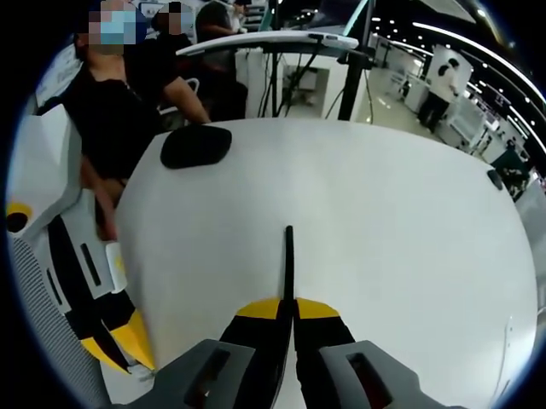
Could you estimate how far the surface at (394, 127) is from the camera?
76.3 in from the camera.

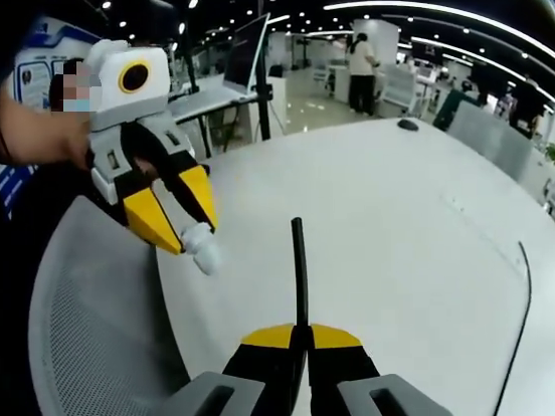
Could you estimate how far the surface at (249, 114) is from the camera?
74.7 in from the camera.

